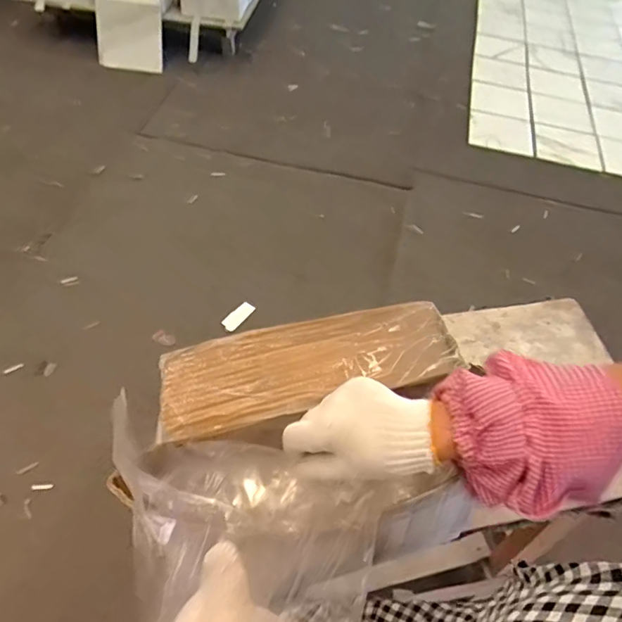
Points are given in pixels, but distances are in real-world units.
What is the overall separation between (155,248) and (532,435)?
1.859 metres

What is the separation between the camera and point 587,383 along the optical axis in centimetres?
39.9

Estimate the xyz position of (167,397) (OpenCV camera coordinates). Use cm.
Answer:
(-13.9, 8.3, 47.9)

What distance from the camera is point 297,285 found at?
7.009 feet

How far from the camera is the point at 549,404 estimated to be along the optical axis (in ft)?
1.267

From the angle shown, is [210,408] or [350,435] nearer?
[350,435]

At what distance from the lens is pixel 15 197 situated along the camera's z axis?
2.041 meters

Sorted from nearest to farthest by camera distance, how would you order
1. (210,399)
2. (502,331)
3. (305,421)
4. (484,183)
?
1. (305,421)
2. (210,399)
3. (502,331)
4. (484,183)

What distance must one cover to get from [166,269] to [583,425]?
6.082 ft

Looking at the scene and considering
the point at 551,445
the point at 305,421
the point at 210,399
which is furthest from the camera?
the point at 210,399

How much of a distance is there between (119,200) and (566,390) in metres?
1.948

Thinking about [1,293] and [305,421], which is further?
[1,293]

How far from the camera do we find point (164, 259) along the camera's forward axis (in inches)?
80.06

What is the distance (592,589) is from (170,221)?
203.1 centimetres

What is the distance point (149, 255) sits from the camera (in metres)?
2.006

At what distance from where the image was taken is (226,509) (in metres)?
0.394

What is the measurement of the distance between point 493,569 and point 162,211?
5.651ft

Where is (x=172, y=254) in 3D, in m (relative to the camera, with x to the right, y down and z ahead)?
(-0.572, -0.234, 2.054)

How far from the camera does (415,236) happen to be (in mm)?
2237

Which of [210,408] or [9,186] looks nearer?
[210,408]

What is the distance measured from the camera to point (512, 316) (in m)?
0.839

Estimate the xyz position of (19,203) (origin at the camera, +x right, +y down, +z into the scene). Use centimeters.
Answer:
(-119.2, -43.9, 203.0)

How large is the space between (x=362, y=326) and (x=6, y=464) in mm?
1214
